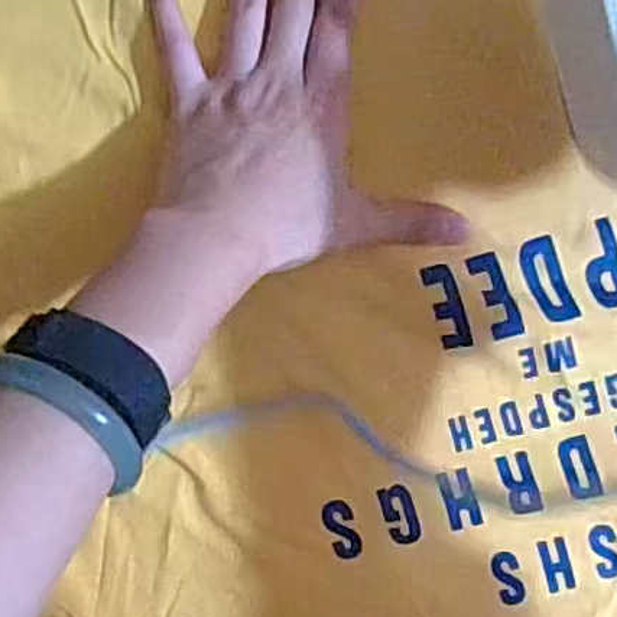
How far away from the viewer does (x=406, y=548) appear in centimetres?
43.5

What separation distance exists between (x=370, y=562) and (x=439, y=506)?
0.044 m

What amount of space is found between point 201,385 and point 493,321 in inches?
5.68

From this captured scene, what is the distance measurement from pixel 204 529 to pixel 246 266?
0.512 ft

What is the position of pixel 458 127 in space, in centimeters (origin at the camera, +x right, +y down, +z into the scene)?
(7.0, -8.4, 42.4)

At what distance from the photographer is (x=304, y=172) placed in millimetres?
382

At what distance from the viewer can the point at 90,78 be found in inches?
16.87

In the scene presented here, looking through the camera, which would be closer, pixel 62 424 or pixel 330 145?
pixel 62 424

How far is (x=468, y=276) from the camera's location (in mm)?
427

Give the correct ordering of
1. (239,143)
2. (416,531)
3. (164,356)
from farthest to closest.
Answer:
(416,531) → (239,143) → (164,356)

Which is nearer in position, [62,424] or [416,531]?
[62,424]

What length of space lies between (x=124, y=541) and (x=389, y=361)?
0.529ft

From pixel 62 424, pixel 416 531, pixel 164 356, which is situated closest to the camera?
pixel 62 424

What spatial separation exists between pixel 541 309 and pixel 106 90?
9.20 inches

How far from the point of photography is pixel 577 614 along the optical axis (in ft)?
1.431

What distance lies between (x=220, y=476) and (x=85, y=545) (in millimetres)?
78

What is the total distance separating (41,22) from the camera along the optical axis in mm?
428

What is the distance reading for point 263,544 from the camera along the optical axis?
0.439m

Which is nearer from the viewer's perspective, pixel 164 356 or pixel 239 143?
pixel 164 356

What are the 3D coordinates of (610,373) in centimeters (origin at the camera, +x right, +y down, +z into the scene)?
(14.3, 3.2, 43.0)

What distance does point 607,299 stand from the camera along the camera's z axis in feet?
1.408

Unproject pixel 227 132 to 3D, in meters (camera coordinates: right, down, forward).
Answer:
(-0.036, -0.077, 0.389)

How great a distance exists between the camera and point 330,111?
1.312 feet
